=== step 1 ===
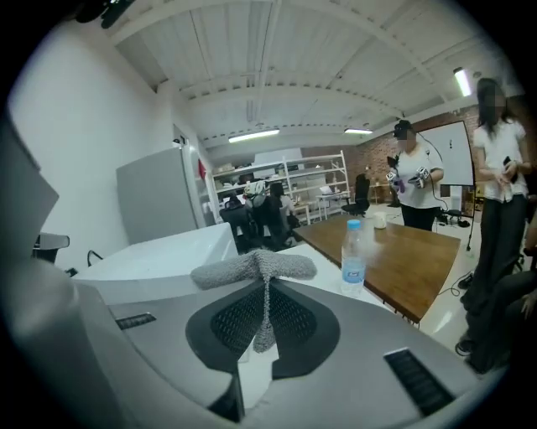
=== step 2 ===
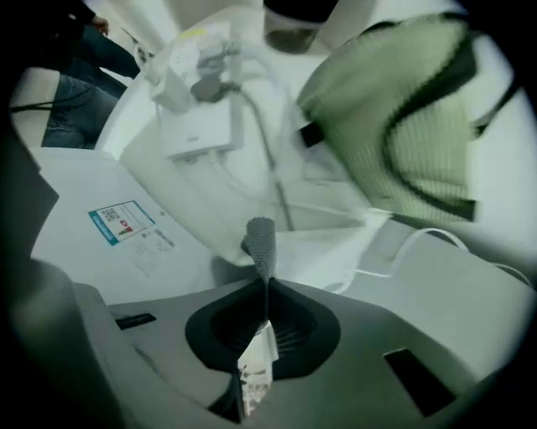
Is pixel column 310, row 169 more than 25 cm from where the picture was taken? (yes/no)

no

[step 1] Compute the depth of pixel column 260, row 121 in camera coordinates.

301.9 cm

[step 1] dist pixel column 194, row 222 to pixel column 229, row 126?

334.5 cm

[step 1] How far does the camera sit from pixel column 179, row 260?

18.5 cm

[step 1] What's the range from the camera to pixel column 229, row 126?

299.4 cm

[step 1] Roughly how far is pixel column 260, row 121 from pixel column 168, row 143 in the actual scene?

268.8 cm

